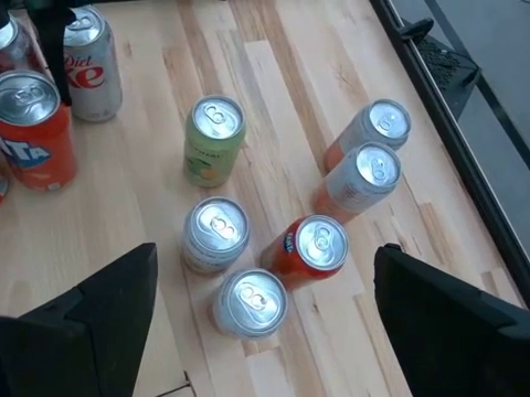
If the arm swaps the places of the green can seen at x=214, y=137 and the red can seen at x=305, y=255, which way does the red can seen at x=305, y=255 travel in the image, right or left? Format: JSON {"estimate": "left"}
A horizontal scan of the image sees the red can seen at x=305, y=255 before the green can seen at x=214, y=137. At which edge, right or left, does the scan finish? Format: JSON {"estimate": "left"}
